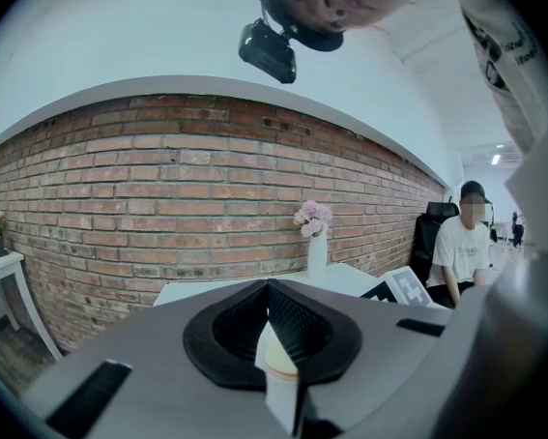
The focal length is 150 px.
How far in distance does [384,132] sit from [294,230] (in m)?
0.68

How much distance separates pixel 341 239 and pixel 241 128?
671 millimetres

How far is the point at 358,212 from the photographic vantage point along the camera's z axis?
724mm

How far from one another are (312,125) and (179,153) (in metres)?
0.56

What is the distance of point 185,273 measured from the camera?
455 millimetres

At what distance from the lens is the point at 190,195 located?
44.2 centimetres

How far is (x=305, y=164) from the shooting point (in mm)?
586

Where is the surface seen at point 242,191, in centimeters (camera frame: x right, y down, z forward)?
(-11.3, -9.8, 50.3)

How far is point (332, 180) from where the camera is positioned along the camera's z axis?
644mm

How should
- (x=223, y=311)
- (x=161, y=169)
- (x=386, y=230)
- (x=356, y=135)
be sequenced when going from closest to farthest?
(x=223, y=311), (x=161, y=169), (x=356, y=135), (x=386, y=230)

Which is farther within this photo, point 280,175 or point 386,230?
point 386,230

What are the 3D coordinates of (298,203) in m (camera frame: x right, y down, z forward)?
(0.099, -0.065, 0.588)

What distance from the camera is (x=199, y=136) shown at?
1.406ft

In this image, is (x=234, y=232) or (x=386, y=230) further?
(x=386, y=230)

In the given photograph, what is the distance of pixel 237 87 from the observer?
35.8cm

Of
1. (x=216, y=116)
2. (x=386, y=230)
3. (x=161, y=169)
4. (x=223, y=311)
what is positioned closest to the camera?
(x=223, y=311)

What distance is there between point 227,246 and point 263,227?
5.80 inches

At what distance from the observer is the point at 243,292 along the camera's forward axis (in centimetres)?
8.9

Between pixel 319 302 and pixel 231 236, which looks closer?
pixel 319 302

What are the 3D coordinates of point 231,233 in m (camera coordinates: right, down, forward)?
(-0.151, 0.051, 0.505)

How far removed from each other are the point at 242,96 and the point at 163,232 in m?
0.55

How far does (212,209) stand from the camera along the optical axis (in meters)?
0.47

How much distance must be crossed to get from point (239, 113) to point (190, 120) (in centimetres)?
18.0
